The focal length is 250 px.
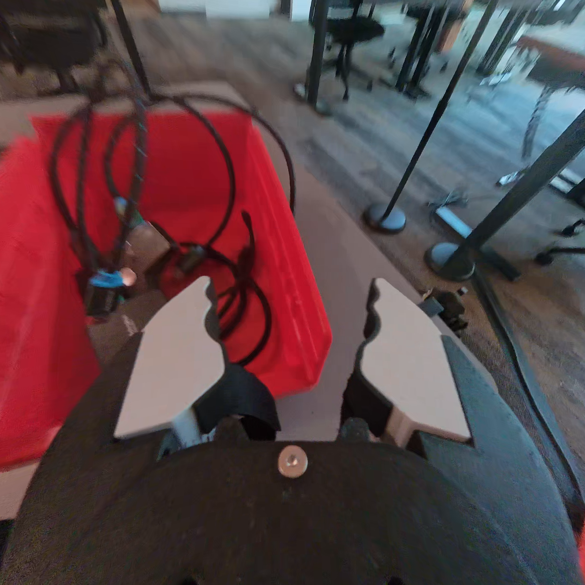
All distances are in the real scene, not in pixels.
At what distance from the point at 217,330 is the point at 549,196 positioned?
2467 mm

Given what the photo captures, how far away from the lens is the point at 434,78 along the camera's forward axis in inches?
104.65

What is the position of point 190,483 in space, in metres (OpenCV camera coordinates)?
(-0.019, 0.036, 0.046)

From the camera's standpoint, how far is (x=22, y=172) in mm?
207

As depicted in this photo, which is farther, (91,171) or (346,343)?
(91,171)

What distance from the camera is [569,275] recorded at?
129.8cm

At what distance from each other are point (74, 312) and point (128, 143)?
18.5 cm

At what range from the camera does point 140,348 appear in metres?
0.081

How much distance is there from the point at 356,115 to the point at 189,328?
258.8 centimetres

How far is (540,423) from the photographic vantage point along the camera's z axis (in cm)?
90.7

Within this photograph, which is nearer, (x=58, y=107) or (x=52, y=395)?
(x=52, y=395)

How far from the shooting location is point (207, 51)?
2.601 m

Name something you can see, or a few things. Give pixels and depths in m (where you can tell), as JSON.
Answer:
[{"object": "blue-collared plug", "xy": [107, 280], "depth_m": 0.193}, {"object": "black switch", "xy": [98, 300], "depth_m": 0.190}, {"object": "red bin", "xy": [285, 285], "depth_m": 0.214}, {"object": "table", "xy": [332, 285], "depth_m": 0.284}, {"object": "green plug", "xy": [135, 218]}]

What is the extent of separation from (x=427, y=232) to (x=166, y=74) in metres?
2.653

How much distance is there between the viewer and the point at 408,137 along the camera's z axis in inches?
77.20

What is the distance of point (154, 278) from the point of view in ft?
0.728

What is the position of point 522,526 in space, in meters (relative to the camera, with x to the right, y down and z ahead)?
(0.042, 0.043, 0.045)

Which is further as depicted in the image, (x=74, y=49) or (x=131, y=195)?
(x=74, y=49)
